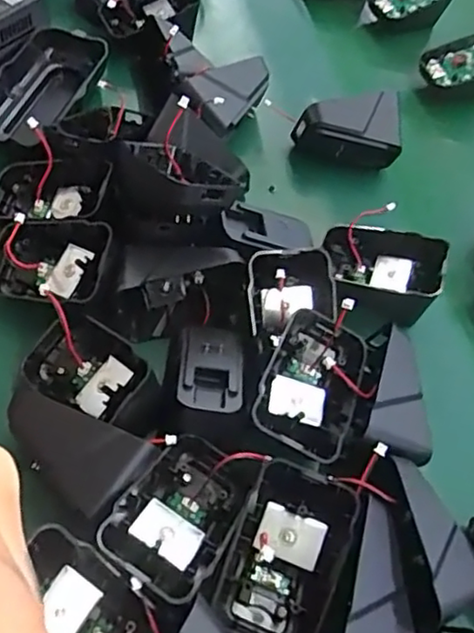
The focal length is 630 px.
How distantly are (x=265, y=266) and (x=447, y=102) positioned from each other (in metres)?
0.279

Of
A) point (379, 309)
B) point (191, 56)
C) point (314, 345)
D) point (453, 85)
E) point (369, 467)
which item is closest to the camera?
point (369, 467)

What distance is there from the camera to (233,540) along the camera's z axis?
0.862ft

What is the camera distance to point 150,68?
44.1 centimetres

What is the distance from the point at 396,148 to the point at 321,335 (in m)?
0.160

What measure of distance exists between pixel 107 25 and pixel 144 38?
0.044 m

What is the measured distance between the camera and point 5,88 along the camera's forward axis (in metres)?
0.396

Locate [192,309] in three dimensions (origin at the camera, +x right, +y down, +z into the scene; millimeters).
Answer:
(-25, -4, 348)

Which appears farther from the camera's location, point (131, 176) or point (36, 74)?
point (36, 74)

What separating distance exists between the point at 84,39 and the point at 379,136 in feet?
0.701

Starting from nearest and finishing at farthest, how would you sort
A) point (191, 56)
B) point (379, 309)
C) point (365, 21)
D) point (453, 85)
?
1. point (379, 309)
2. point (191, 56)
3. point (453, 85)
4. point (365, 21)

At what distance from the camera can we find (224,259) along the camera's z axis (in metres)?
0.316

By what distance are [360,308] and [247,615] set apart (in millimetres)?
176

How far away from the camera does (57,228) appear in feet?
1.068

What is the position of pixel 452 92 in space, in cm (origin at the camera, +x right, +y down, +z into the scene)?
(17.0, -17.7, 50.0)

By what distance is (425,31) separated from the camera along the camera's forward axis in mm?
534

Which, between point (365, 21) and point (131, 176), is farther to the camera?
point (365, 21)

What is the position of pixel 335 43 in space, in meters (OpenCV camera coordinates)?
(0.084, -0.235, 0.537)

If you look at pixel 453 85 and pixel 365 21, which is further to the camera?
pixel 365 21

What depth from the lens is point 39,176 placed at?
36.2 cm

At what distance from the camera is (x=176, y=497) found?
0.941 ft

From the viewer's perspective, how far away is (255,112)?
16.55 inches

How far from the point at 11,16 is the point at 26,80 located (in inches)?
1.58
